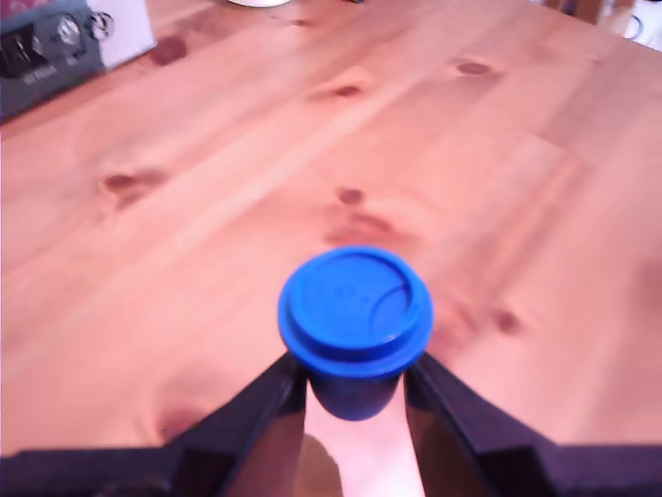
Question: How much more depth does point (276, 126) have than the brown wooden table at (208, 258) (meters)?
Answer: 0.067 meters

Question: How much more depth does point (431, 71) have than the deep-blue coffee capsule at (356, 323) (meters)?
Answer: 0.256 meters

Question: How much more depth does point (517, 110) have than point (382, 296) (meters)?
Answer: 0.230 meters

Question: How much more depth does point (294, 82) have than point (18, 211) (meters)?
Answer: 0.092 meters

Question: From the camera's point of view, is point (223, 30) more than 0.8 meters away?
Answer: No

